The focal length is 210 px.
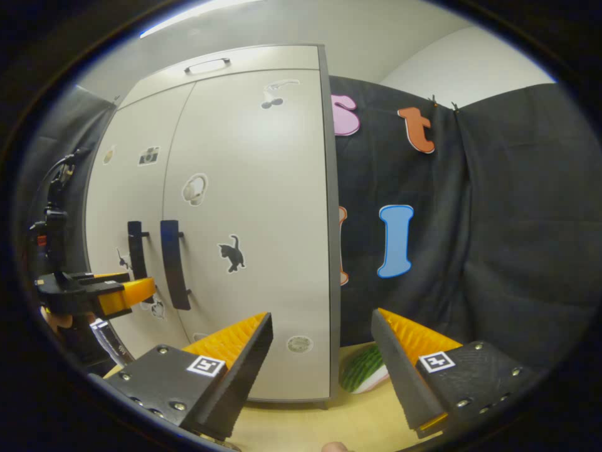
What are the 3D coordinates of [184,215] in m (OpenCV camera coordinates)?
(-0.182, -0.020, 0.274)

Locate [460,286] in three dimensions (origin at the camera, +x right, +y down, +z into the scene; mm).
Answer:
(722, 314, 667)

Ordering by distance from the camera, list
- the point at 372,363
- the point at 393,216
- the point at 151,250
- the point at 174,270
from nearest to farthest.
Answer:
1. the point at 174,270
2. the point at 151,250
3. the point at 372,363
4. the point at 393,216

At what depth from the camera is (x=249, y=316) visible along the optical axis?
11.07 inches

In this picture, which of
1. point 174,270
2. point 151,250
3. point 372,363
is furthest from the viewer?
point 372,363

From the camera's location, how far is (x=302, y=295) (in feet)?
0.930

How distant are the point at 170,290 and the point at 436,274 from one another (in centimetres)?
87.9

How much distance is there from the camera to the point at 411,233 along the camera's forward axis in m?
0.681

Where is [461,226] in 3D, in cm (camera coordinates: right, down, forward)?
(68.0, 0.0, 65.7)

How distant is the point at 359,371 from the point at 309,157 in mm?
567

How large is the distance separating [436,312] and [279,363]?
30.96 inches

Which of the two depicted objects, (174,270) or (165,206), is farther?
(165,206)

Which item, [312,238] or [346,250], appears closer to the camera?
[312,238]

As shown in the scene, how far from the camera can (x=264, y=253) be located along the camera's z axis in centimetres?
28.0

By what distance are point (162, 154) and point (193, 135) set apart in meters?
0.067

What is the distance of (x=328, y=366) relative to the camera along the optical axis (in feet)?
0.973

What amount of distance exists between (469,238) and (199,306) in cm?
98.7

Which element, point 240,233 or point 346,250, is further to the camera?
point 346,250

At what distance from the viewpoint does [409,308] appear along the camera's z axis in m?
0.692

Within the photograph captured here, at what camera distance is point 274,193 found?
27.9 centimetres

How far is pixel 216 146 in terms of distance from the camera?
0.276 metres

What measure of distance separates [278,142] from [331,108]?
0.116 metres

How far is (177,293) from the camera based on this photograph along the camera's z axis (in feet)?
0.783
